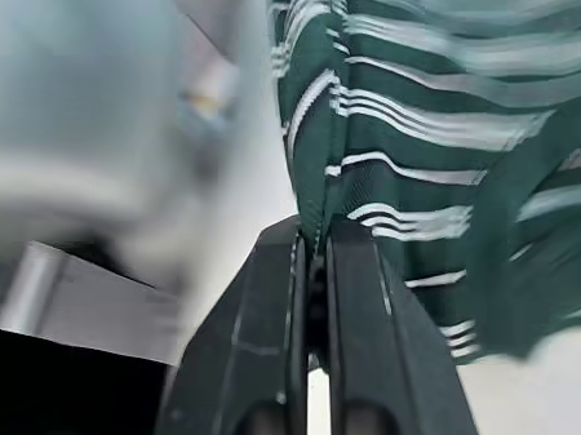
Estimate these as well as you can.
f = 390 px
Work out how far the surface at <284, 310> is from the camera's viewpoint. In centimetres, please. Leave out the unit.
6.4
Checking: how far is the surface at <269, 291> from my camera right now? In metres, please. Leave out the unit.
0.067
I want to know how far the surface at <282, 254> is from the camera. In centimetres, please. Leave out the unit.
7.3
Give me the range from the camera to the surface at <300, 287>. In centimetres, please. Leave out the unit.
6.7
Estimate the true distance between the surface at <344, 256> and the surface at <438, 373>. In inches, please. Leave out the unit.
1.0
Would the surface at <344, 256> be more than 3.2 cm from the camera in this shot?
Yes.
